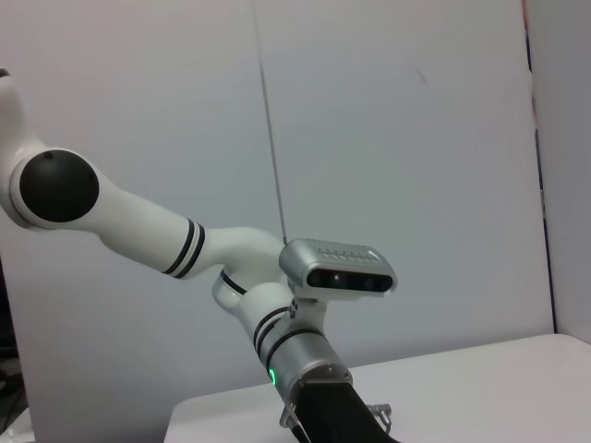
Relative to the camera, pixel [566, 209] sits at a depth of 0.877 m.
From the viewpoint of this photo, pixel [267, 89] is 0.850 m away.
The distance between the lens and pixel [290, 340] is 0.514 m.
